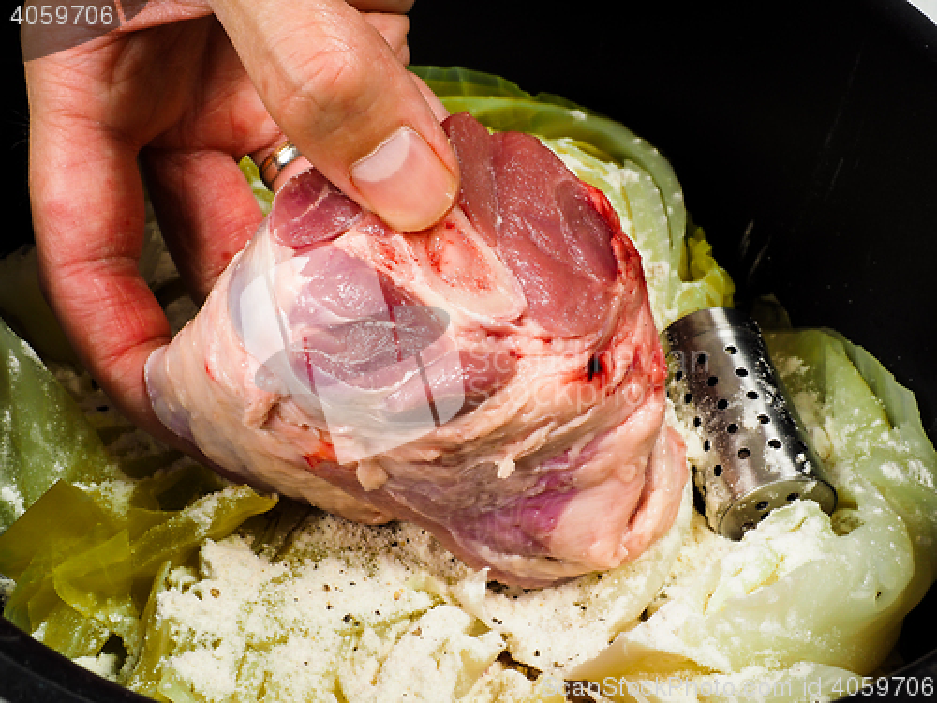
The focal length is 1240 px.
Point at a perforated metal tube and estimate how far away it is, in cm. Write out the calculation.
Location: (739, 422)
Edges: (698, 312), (773, 508)
Apparent size = √((773 - 698)² + (508 - 312)²) = 210 px
True size ≈ 5.5 cm
Depth = focal length × true size / apparent size = 1240 × 5.5 / 210 = 32.5 cm
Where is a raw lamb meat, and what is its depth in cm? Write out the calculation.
Location: (445, 366)
Edges: (197, 317), (677, 437)
Apparent size = √((677 - 197)² + (437 - 317)²) = 495 px
True size ≈ 10.5 cm
Depth = focal length × true size / apparent size = 1240 × 10.5 / 495 = 26.3 cm
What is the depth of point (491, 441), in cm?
26.1
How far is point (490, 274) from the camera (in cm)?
25.9
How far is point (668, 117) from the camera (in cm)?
39.3
